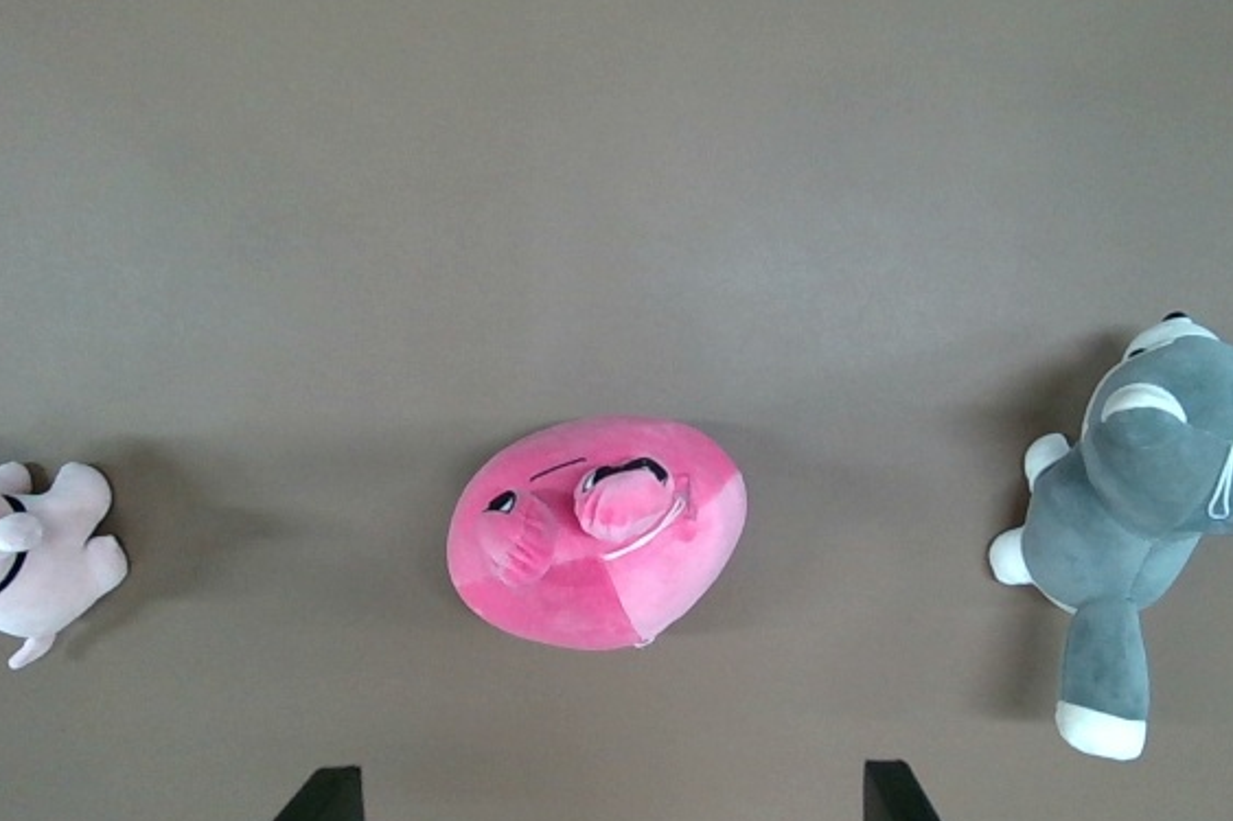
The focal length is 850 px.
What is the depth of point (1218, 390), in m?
0.45
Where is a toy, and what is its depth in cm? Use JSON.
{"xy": [594, 530], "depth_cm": 42.9}
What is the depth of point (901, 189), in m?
0.58
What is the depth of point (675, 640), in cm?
62.8
